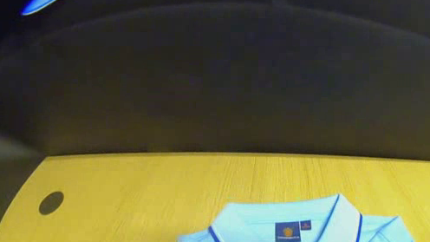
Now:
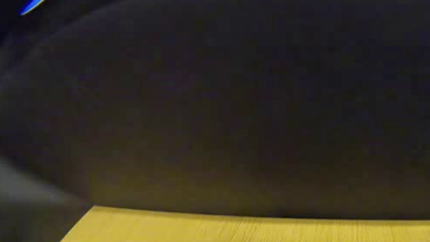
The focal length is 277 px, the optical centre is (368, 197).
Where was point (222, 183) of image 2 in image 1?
[146, 128]
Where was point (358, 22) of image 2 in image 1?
[213, 36]
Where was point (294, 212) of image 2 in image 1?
[189, 147]
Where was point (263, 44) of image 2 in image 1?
[169, 49]
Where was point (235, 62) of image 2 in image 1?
[156, 59]
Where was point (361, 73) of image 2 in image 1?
[216, 61]
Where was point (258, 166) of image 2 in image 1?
[167, 116]
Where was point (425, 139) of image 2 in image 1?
[256, 95]
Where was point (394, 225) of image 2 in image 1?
[251, 155]
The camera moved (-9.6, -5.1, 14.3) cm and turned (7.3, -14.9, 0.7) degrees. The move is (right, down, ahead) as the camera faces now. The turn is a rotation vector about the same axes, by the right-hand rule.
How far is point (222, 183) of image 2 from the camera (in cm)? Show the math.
In image 1: (146, 128)
Lens distortion: too large to triangulate
Estimated depth ≈ 22.7 cm
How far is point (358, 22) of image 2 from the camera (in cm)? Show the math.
In image 1: (213, 36)
Lens distortion: too large to triangulate
Estimated depth ≈ 12.2 cm
